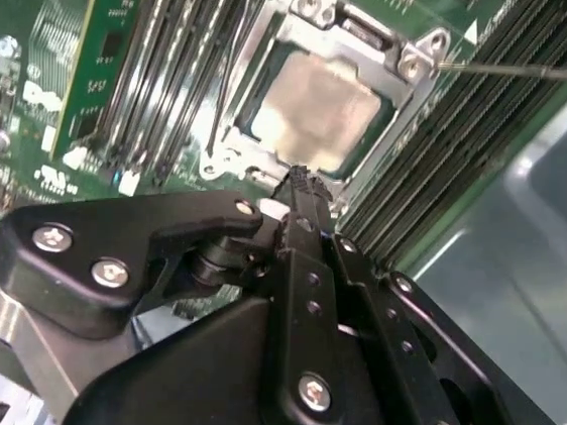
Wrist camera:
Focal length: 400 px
(1) Is the point at 397,322 nearer the camera than the point at 546,153, or is it the reverse? Reply in plain English.
Solution: That would be the point at 397,322.
(2) How far off is the point at 427,74 from the point at 195,34? Reply in plain English.
Solution: The distance is about 9.3 centimeters.
(3) Estimate depth: the point at 461,229. Reply in plain English.
Solution: It's roughly 19.8 centimeters from the lens.
(4) Please tell me the depth of the point at 427,74 as seen from the camera. Reply in plain English.
Solution: Looks like 16.2 centimeters.
(5) Need depth of the point at 233,55 from the camera. Reply in plain English.
Solution: The depth is 15.8 centimeters.
(6) Say whether the point at 507,39 is located less than 7 centimeters from the camera that shot this.
Solution: No
(7) Could you estimate how far the point at 195,34 is from the camera? Reply in plain English.
Solution: 15.4 centimeters or so.
